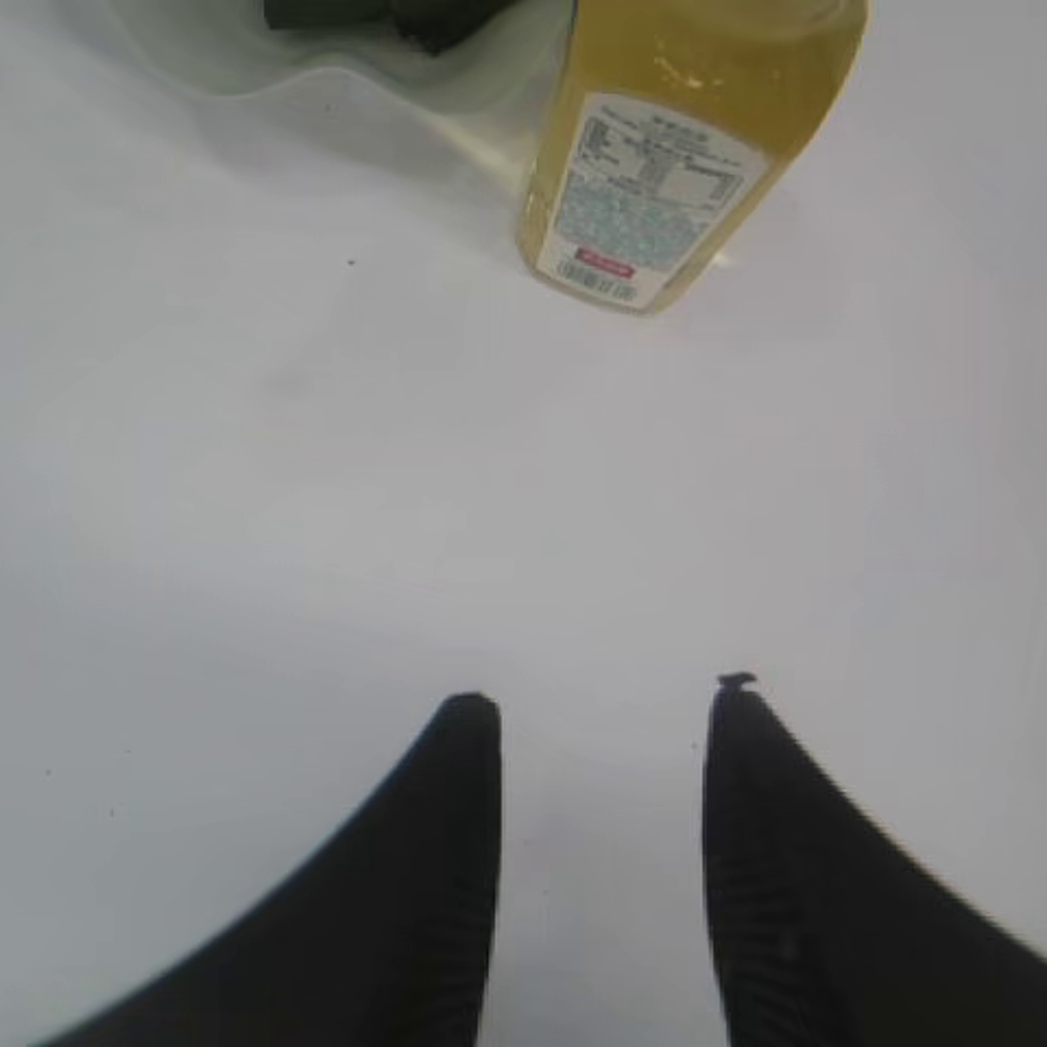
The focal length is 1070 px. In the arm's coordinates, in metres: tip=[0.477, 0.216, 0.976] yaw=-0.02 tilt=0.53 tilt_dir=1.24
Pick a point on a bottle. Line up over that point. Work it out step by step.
Bottle: at (688, 99)
Going straight down, the gripper lands at: (471, 683)
Offset right in the image ≈ 0.033 m
Offset up in the image ≈ 0.125 m
Image right, in the arm's axes = (cos(yaw), sin(yaw)) = (cos(-0.02), sin(-0.02)) = (1.000, -0.020)
Image up, in the arm's axes = (-sin(yaw), cos(yaw)) = (0.020, 1.000)
Move = offset right × image right + offset up × image up = 0.033 × (1.000, -0.020) + 0.125 × (0.020, 1.000) = (0.036, 0.124) m
New position = tip + move = (0.477, 0.216) + (0.036, 0.124) = (0.513, 0.340) m
Length of the move = √(0.036² + 0.124²) = 0.129 m
Lined up already (within 0.02 m)? 0.129 ≥ 0.02, so no
